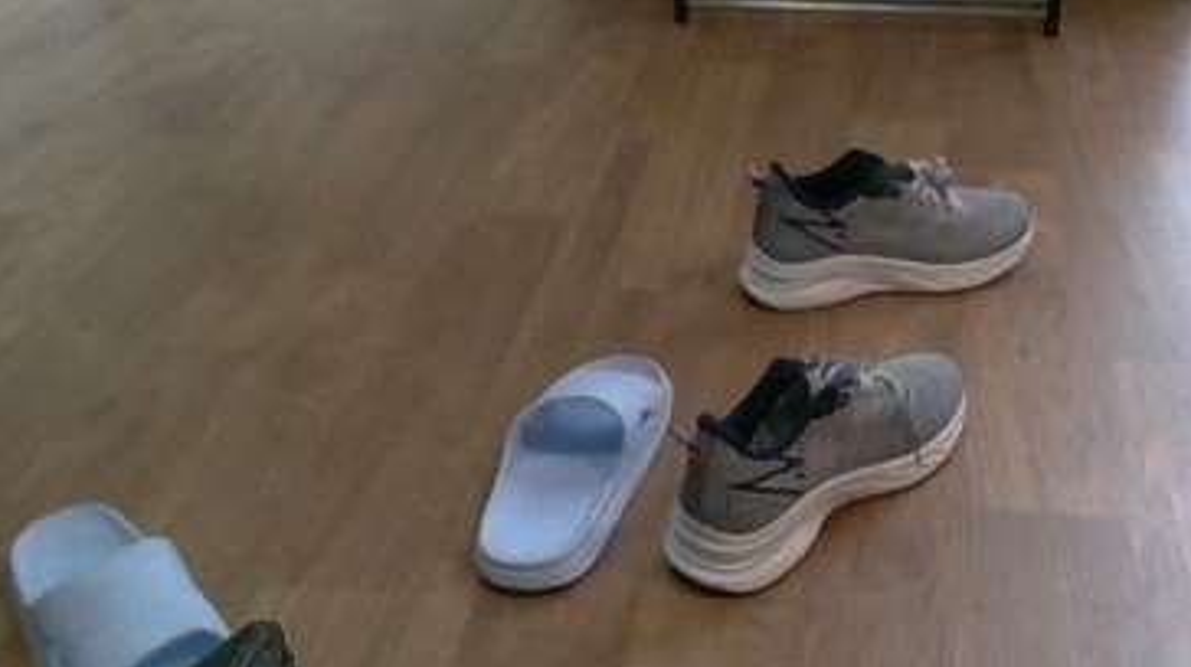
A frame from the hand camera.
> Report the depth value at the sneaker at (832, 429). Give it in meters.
0.874 m
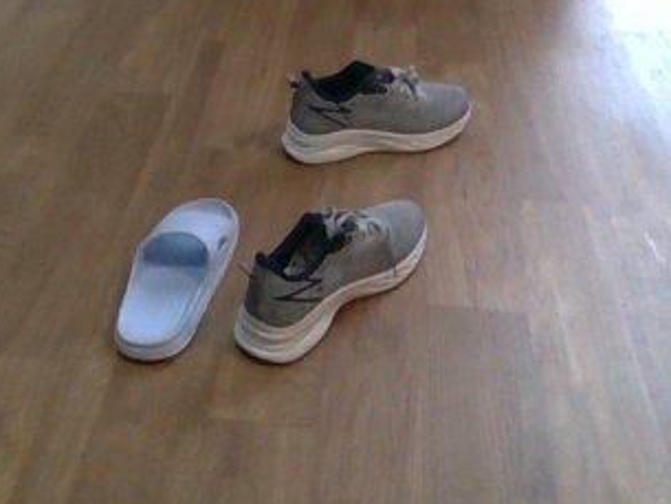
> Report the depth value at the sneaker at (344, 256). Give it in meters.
0.819 m
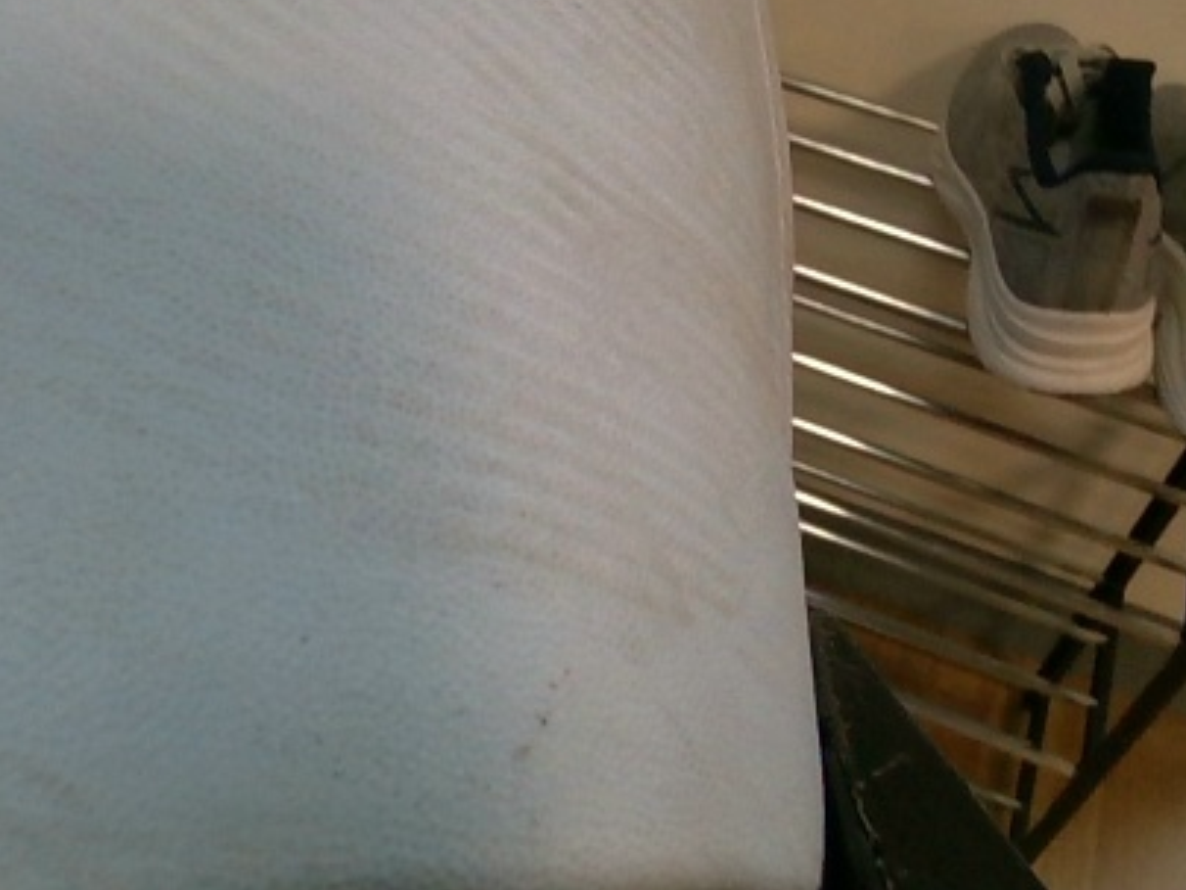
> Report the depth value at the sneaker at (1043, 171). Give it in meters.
0.504 m
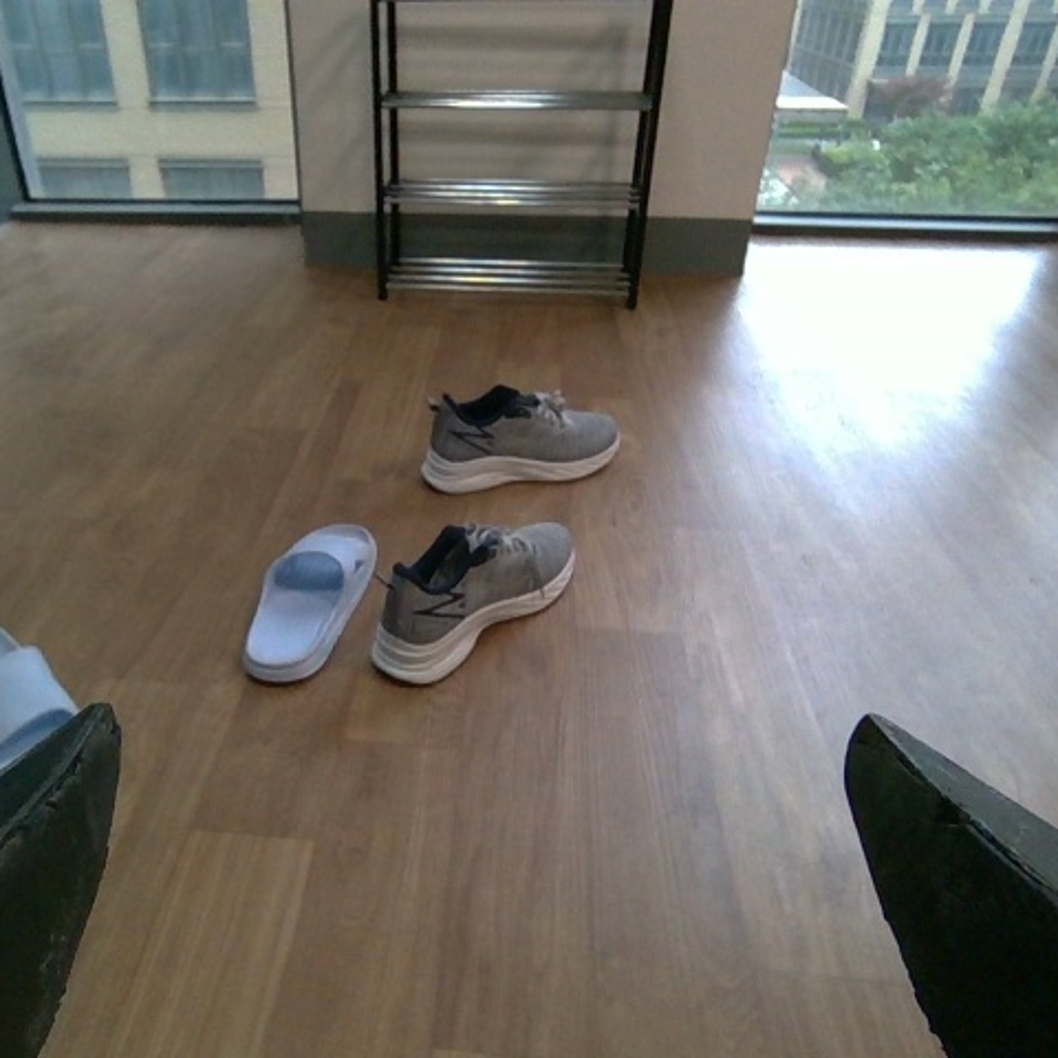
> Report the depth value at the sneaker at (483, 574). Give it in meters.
0.890 m
